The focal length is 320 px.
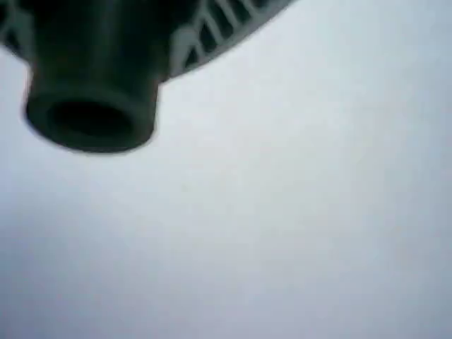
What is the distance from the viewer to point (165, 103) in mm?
166

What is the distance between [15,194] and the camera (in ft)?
0.540

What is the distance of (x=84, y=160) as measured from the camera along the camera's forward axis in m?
0.167

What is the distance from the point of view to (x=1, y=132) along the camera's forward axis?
154mm

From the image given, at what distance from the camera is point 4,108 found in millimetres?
151

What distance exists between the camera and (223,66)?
0.166m
